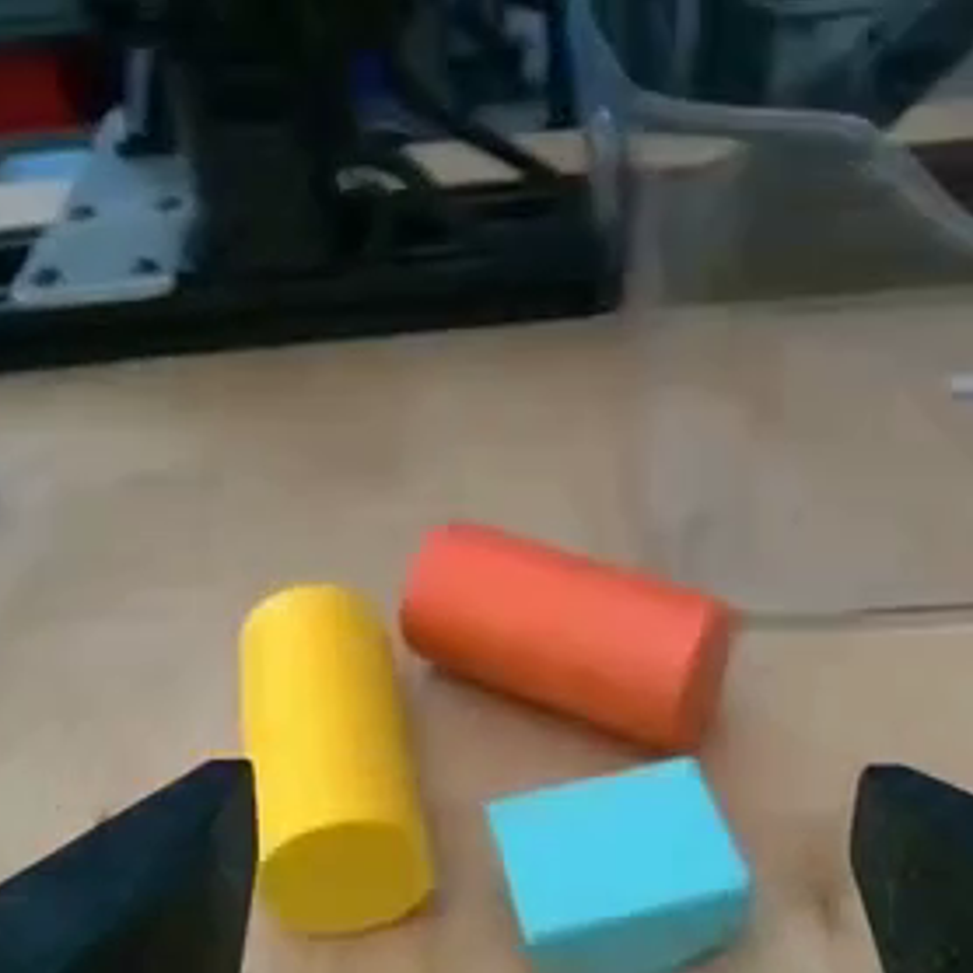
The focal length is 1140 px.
If my eyes are on the yellow cylinder near (344, 880) and I'm where the camera is, should I glance left or right to spot the orange cylinder near (561, 628)?
Options: left | right
Answer:
right
Measuring each object's horizontal distance from the right edge of the image, which is farther, the yellow cylinder near (344, 880) or the light blue cube near (614, 845)?
Options: the light blue cube | the yellow cylinder
Answer:
the yellow cylinder
